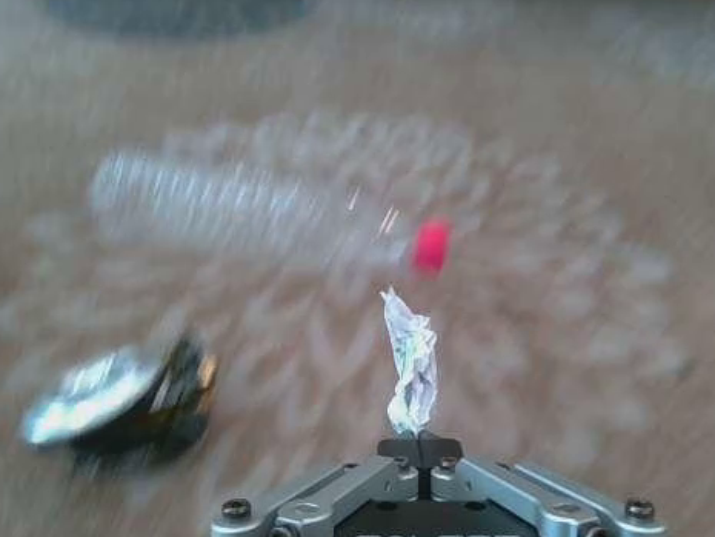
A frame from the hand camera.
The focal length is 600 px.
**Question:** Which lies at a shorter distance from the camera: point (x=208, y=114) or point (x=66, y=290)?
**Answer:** point (x=66, y=290)

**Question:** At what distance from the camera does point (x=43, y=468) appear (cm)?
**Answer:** 28.6 cm

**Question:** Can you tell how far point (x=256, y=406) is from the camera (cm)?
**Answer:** 32.1 cm

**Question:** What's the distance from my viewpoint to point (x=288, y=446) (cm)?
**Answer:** 30.1 cm

